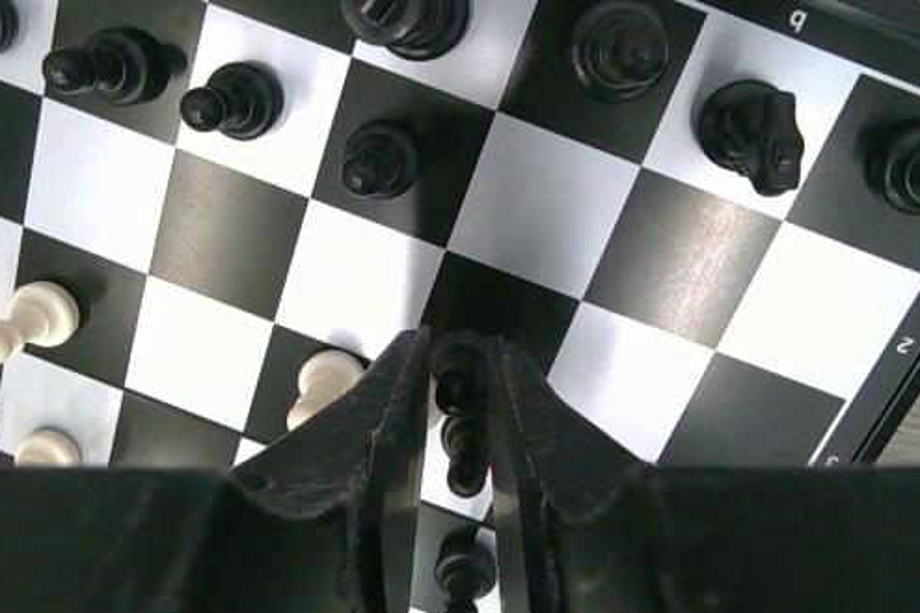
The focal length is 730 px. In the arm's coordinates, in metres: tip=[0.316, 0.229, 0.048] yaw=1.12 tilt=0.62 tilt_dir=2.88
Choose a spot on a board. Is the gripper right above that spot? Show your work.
Board: pixel (719, 323)
Spot straight below the gripper: (455, 354)
Offset right in the image ≈ 0.055 m
Offset up in the image ≈ 0.004 m
Image right, in the arm's axes = (cos(yaw), sin(yaw)) = (cos(1.12), sin(1.12)) = (0.436, 0.900)
Image up, in the arm's axes = (-sin(yaw), cos(yaw)) = (-0.900, 0.436)
Move = offset right × image right + offset up × image up = 0.055 × (0.436, 0.900) + 0.004 × (-0.900, 0.436) = (0.020, 0.051) m
New position = tip + move = (0.316, 0.229) + (0.020, 0.051) = (0.336, 0.280) m
Length of the move = √(0.020² + 0.051²) = 0.055 m
Lined up (within 0.02 m)? 0.055 ≥ 0.02, so no
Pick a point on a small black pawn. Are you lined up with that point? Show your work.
Small black pawn: pixel (120, 68)
Spot straight below the gripper: (455, 354)
Offset right in the image ≈ -0.067 m
Offset up in the image ≈ 0.056 m
Image right, in the arm's axes = (cos(yaw), sin(yaw)) = (cos(1.12), sin(1.12)) = (0.436, 0.900)
Image up, in the arm's axes = (-sin(yaw), cos(yaw)) = (-0.900, 0.436)
Move = offset right × image right + offset up × image up = -0.067 × (0.436, 0.900) + 0.056 × (-0.900, 0.436) = (-0.080, -0.036) m
New position = tip + move = (0.316, 0.229) + (-0.080, -0.036) = (0.236, 0.193) m
Length of the move = √((-0.080)² + (-0.036)²) = 0.088 m
Lined up (within 0.02 m)? 0.088 ≥ 0.02, so no
